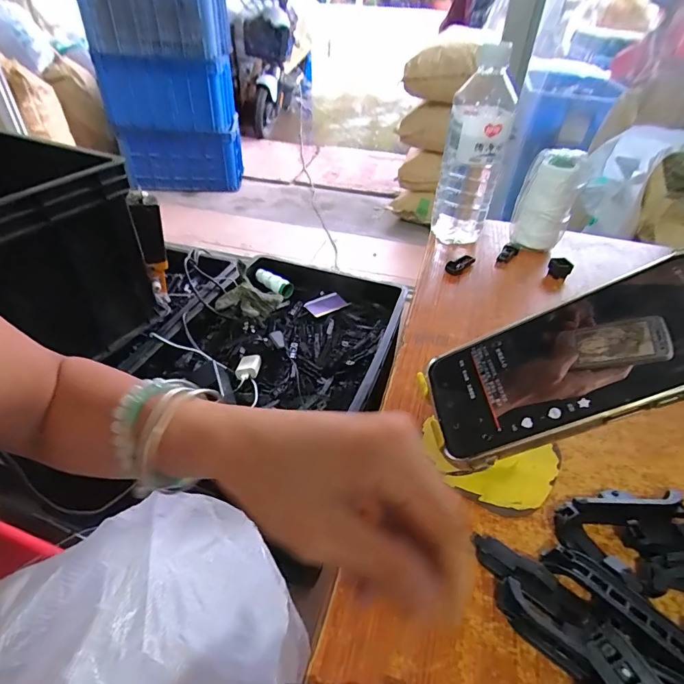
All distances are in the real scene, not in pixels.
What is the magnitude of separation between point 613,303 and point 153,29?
2.293 meters

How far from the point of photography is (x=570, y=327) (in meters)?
0.244

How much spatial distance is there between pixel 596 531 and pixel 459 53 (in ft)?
6.045

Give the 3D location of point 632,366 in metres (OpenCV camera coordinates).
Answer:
(0.149, 0.012, 0.214)

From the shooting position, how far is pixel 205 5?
5.924ft

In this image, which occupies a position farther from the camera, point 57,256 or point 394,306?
point 394,306

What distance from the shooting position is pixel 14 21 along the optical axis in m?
1.952

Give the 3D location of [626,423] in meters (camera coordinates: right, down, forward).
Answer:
(0.220, 0.063, 0.323)

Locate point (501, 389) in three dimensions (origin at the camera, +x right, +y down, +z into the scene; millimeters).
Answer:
(94, 28, 248)

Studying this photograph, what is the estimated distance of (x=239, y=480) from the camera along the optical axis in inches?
6.48

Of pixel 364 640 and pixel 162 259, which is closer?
pixel 364 640

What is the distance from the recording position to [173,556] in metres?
0.321

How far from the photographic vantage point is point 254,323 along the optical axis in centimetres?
91.8

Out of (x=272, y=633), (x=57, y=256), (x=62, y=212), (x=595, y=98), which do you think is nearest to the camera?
(x=272, y=633)

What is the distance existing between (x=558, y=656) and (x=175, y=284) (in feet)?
3.368

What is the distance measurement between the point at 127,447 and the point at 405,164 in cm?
191.8

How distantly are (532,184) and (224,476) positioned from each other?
50.9 cm

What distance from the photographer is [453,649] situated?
0.208 m

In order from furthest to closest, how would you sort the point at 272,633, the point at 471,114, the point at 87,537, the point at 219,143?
the point at 219,143 → the point at 471,114 → the point at 272,633 → the point at 87,537

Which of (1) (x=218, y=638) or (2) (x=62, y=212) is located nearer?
(1) (x=218, y=638)

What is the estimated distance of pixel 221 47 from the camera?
188.1cm

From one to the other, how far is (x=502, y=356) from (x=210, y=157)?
7.296 ft

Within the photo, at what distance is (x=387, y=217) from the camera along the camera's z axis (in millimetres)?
2014
